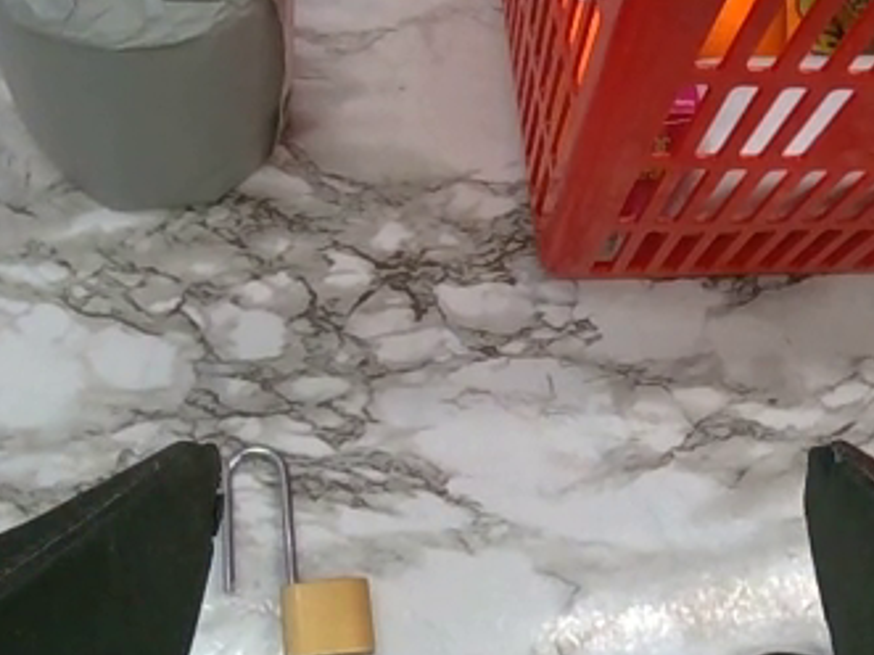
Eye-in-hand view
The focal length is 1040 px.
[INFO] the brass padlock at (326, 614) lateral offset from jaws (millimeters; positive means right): -70
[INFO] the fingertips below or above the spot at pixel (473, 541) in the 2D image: above
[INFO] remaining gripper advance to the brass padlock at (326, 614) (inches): 2.8
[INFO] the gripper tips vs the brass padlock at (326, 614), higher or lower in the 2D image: higher
